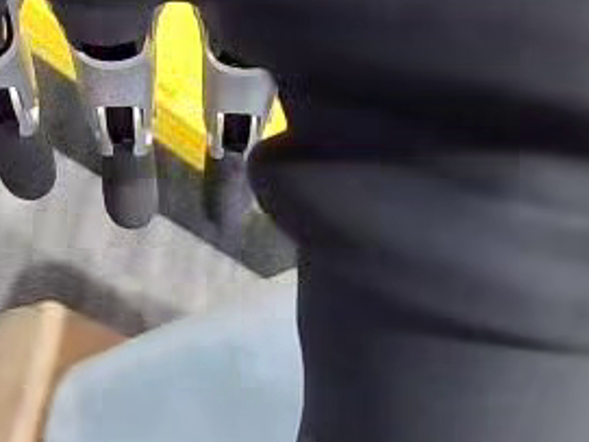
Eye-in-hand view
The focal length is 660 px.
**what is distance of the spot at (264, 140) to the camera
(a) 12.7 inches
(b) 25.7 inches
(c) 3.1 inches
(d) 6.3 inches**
c

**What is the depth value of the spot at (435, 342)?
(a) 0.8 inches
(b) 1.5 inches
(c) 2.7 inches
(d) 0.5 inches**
c

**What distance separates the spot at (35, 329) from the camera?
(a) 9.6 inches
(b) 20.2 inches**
b

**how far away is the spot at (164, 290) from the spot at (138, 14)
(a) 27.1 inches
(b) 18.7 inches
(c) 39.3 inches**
a

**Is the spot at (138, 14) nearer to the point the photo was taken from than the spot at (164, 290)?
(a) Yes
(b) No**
a

